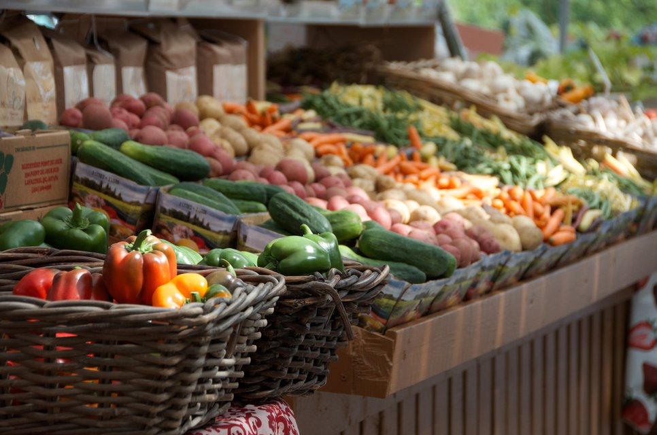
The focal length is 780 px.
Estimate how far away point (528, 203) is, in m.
3.791
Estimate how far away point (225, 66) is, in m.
4.145
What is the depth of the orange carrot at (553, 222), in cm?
360.0
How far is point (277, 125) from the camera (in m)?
4.059
